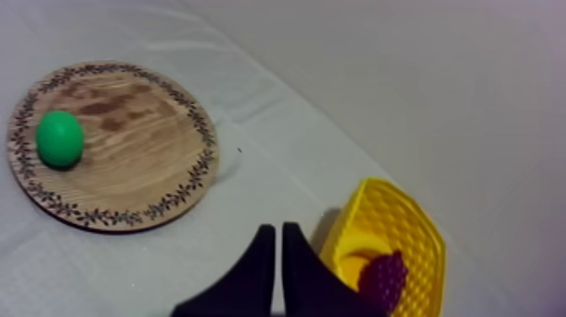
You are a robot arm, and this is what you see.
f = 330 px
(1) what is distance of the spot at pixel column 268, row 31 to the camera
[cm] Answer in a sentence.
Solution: In this image, the depth of the spot at pixel column 268, row 31 is roughly 67.0 cm.
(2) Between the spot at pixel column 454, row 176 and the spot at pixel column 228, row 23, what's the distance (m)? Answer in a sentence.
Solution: The real-world distance between the spot at pixel column 454, row 176 and the spot at pixel column 228, row 23 is approximately 0.598 m.
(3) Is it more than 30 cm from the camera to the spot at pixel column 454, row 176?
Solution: Yes.
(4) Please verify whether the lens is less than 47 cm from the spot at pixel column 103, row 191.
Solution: Yes.
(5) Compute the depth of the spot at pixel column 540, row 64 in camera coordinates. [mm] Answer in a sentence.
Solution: In this image, the depth of the spot at pixel column 540, row 64 is roughly 463 mm.
